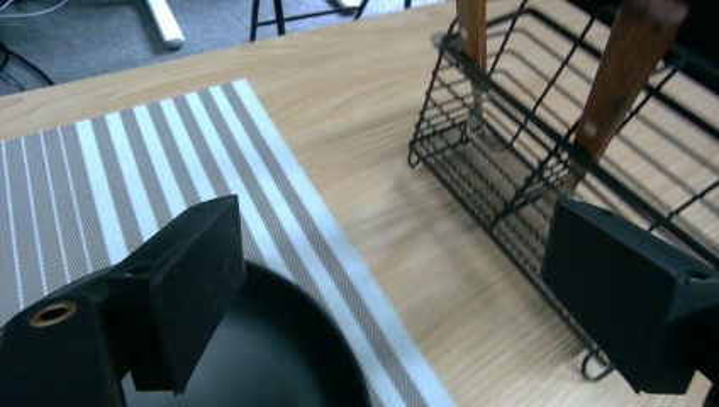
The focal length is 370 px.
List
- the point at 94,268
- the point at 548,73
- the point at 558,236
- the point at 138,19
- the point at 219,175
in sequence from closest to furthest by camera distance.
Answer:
the point at 558,236
the point at 94,268
the point at 219,175
the point at 548,73
the point at 138,19

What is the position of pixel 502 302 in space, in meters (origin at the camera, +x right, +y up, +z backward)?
(0.101, -0.070, -0.259)

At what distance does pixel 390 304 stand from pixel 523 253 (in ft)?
0.37

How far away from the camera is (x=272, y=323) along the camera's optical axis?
223 mm

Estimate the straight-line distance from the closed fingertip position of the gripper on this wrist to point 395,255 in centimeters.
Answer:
16.2

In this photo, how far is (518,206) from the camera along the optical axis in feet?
0.99

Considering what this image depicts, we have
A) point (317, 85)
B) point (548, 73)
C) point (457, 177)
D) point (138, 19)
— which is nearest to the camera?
point (457, 177)

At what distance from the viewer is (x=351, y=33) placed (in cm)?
43.5

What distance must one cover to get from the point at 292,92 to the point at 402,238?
18.7 cm

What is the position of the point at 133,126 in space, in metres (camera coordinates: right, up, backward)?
(-0.195, 0.067, -0.315)

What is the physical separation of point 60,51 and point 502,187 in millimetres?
1586

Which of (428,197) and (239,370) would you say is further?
(428,197)

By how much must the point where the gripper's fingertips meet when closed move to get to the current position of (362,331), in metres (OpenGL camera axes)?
(-0.008, -0.075, -0.123)

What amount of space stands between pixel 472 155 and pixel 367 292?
0.17 meters

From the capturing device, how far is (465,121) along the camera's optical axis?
35.3 cm

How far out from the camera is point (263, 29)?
142.1cm

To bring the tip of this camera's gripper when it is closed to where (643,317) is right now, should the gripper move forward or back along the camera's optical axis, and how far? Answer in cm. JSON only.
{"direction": "back", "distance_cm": 4.5}

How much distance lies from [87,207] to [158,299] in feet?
0.86

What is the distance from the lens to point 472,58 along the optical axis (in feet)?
0.69

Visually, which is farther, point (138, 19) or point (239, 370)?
point (138, 19)

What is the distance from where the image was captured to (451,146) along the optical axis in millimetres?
325

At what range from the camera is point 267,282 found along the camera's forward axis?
0.23m

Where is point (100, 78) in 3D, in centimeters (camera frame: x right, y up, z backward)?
(-24.4, 11.8, -34.4)

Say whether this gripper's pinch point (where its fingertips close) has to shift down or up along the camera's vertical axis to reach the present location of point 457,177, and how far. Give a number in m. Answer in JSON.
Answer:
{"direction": "up", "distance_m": 0.031}

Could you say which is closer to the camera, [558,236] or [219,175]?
[558,236]

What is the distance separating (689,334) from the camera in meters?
0.06

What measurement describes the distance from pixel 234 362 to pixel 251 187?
0.433 feet
